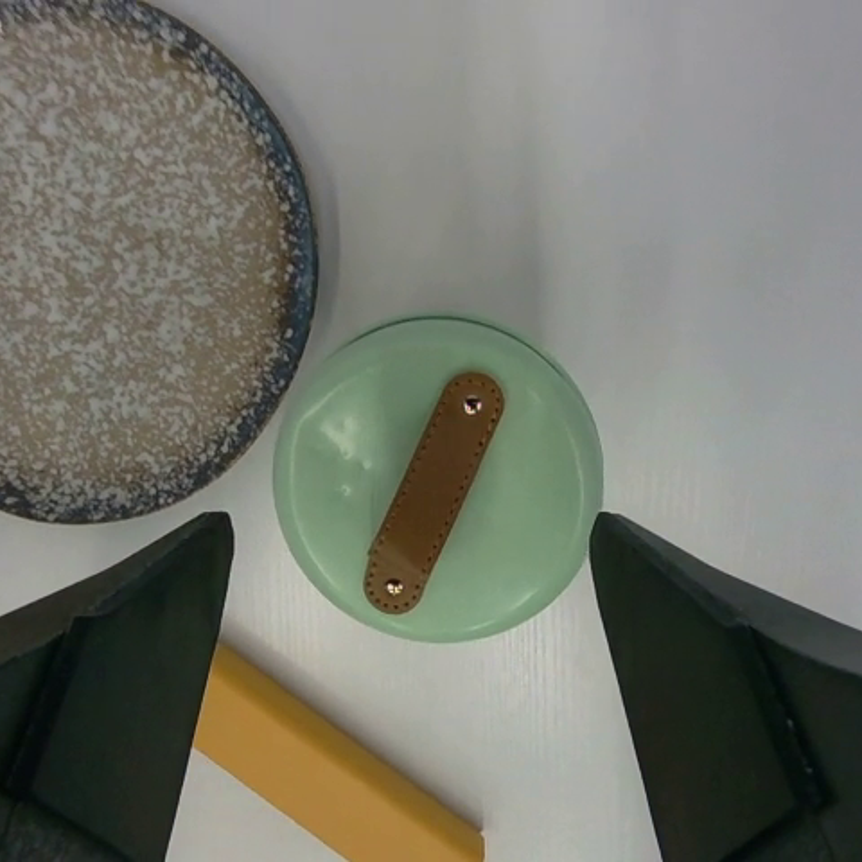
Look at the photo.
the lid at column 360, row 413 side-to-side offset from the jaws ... Left 16 mm
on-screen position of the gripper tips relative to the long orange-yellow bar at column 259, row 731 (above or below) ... Above
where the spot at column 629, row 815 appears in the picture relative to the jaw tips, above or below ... Below
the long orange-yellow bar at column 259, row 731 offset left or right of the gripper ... Left 84 mm
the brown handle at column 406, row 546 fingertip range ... 56 mm
